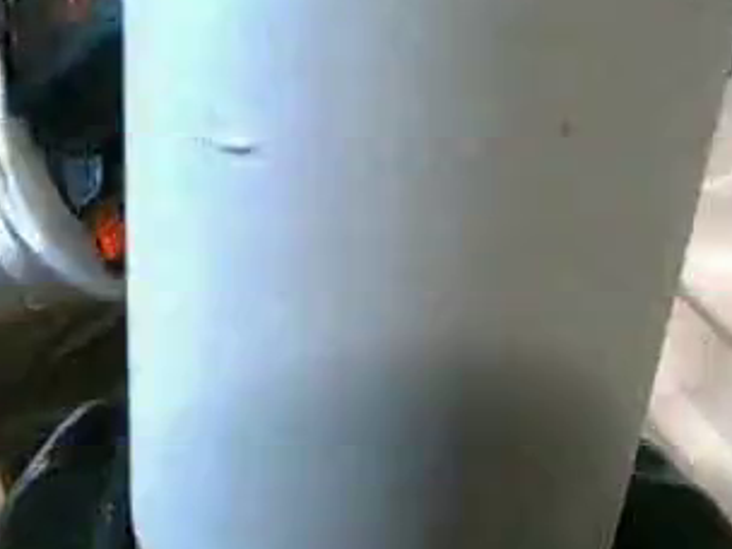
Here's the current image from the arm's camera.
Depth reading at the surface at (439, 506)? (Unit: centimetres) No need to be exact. Judging by eye, the surface at (439, 506) is 6 centimeters from the camera.
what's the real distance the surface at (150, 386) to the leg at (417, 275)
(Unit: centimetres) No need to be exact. The 3D distance between the surface at (150, 386) and the leg at (417, 275) comes to 2 centimeters.
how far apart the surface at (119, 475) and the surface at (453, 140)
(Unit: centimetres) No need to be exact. From the surface at (119, 475) to the surface at (453, 140) it is 4 centimeters.
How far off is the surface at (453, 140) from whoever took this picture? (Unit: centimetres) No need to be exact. The surface at (453, 140) appears at a camera distance of 6 centimeters.
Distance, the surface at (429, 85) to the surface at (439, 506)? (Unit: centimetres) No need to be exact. Straight-line distance, the surface at (429, 85) to the surface at (439, 506): 3 centimeters.
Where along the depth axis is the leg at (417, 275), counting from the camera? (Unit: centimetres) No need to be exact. Seen from the camera, the leg at (417, 275) lies at a depth of 6 centimeters.
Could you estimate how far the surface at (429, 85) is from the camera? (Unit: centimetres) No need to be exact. The distance between the lens and the surface at (429, 85) is 6 centimeters.
